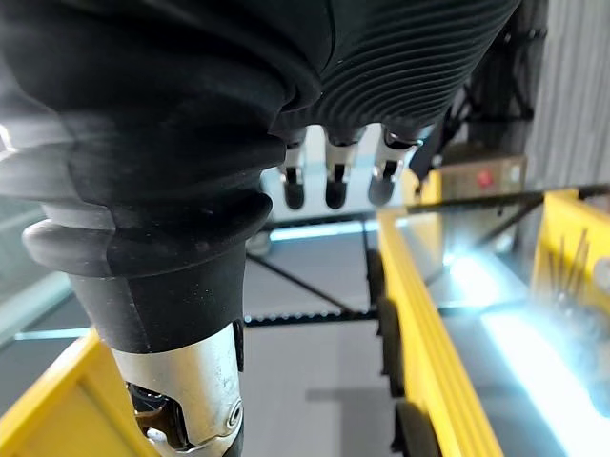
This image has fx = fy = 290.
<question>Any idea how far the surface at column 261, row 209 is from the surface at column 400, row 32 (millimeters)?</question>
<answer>I get 51 millimeters.</answer>
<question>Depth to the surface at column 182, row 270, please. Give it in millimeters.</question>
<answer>I'd say 72 millimeters.</answer>
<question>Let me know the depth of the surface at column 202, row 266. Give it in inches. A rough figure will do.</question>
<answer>I'd estimate 3 inches.</answer>
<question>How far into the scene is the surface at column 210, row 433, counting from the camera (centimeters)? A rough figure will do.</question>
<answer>Roughly 9 centimeters from the viewpoint.</answer>
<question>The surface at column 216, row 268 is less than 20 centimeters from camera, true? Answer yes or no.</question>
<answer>Yes</answer>
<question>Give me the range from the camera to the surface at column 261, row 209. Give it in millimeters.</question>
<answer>Its depth is about 76 millimeters.</answer>
